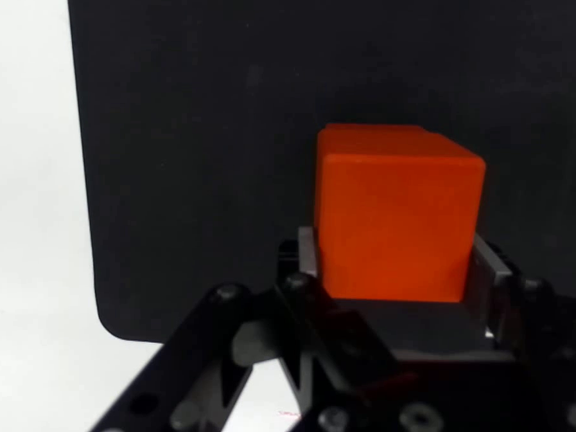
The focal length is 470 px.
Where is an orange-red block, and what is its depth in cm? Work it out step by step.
Location: (400, 177)
Opposite edges: (315, 209), (476, 215)
Span in the image = √((476 - 315)² + (215 - 209)²) = 161 px
True span ≈ 5.3 cm
Distance = focal length · true span / span in the image = 470 · 5.3 / 161 = 15.5 cm
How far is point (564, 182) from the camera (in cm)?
26.0
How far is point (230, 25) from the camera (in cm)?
24.4
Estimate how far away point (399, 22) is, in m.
0.239
